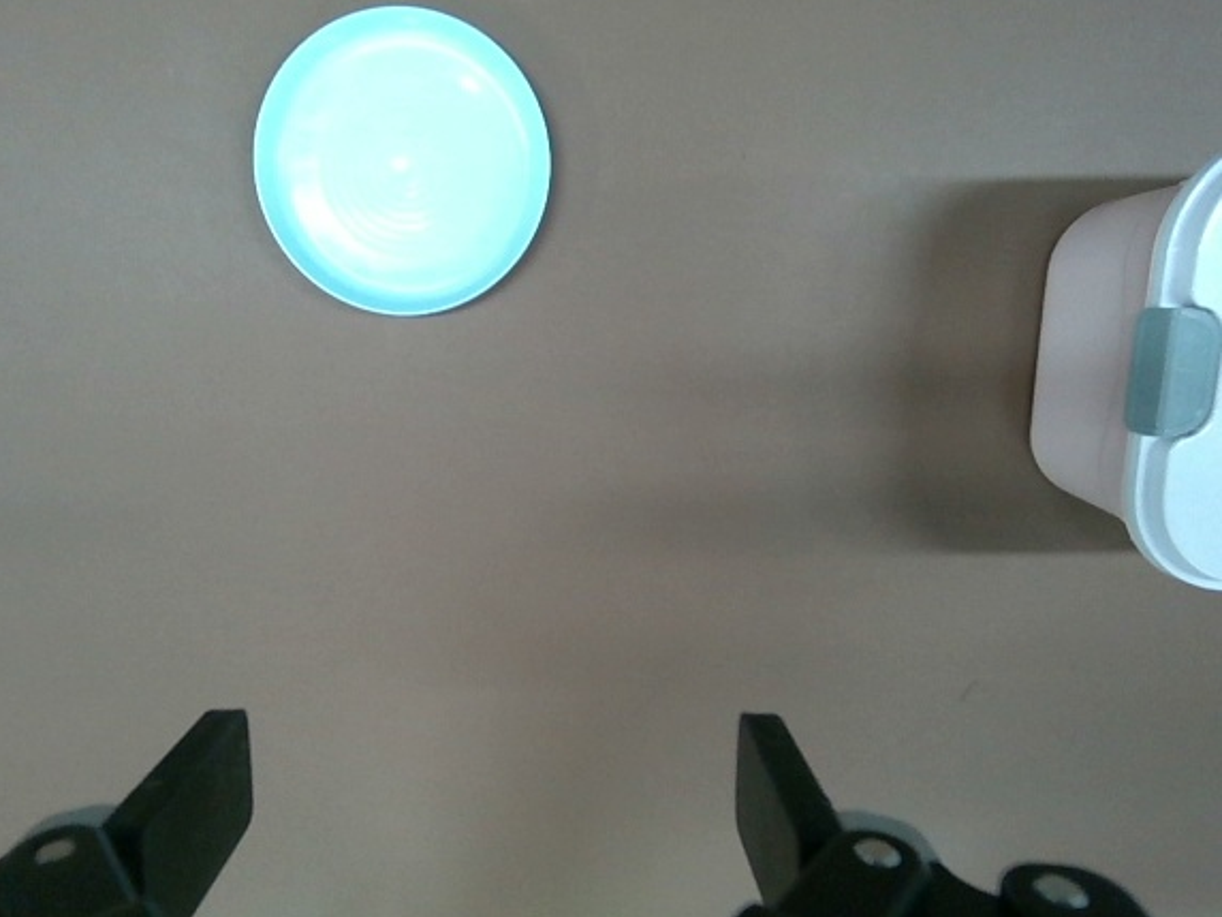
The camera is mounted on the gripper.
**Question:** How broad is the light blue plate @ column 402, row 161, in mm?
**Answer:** Just about 185 millimeters.

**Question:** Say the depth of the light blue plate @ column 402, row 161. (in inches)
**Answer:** I'd say 20.7 inches.

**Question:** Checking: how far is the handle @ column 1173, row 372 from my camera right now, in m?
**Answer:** 0.410 meters, roughly.

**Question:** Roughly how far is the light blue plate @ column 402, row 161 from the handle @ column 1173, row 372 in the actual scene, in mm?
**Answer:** Around 446 millimeters.

